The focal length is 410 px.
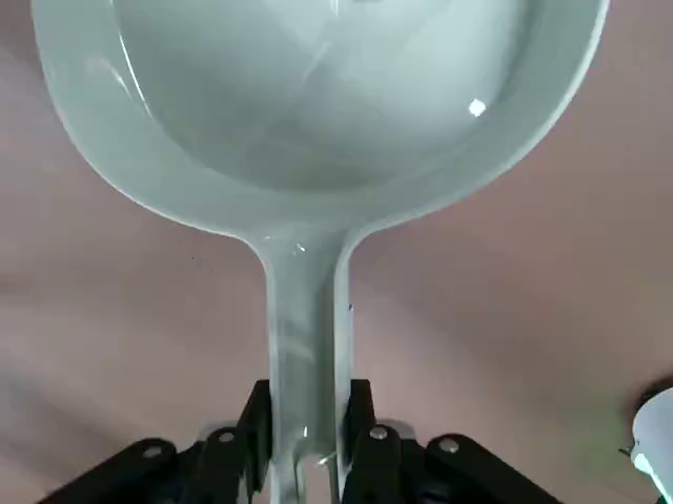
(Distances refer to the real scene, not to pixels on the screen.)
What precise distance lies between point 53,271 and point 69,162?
0.606 feet

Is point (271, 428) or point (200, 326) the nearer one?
point (271, 428)

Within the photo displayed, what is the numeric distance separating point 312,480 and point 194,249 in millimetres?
414

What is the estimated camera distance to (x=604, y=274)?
0.423 m

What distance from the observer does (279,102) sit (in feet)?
0.667

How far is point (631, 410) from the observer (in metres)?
0.492

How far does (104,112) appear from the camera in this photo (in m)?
0.177

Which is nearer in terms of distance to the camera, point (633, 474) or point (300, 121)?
point (300, 121)

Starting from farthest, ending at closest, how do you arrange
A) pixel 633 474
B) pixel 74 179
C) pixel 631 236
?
pixel 633 474, pixel 74 179, pixel 631 236

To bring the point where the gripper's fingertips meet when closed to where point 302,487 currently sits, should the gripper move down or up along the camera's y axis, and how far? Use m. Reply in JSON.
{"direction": "down", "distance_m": 0.025}

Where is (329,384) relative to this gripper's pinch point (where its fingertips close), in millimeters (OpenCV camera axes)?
(6, -8, -12)

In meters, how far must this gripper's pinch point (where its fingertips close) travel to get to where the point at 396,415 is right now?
0.463

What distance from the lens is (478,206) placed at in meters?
0.417

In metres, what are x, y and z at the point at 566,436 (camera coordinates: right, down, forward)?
(0.300, 0.240, 0.530)

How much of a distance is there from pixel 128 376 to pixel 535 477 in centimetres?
63.6

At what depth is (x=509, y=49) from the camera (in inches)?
7.02

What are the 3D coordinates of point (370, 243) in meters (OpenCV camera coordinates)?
(0.037, -0.012, 0.462)

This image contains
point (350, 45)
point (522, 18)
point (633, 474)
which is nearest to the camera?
point (522, 18)

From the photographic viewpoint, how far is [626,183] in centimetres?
37.9

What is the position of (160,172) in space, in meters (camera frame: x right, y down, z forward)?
(-0.080, -0.037, 0.183)

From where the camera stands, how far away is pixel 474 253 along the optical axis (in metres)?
0.441

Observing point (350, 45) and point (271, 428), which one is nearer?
point (271, 428)

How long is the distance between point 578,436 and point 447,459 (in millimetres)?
551

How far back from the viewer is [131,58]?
0.649ft

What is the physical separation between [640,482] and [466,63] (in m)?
0.630

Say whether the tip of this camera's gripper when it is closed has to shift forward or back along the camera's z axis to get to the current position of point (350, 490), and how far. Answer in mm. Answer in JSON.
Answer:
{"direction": "back", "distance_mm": 77}

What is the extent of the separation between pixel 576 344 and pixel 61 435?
2.929ft
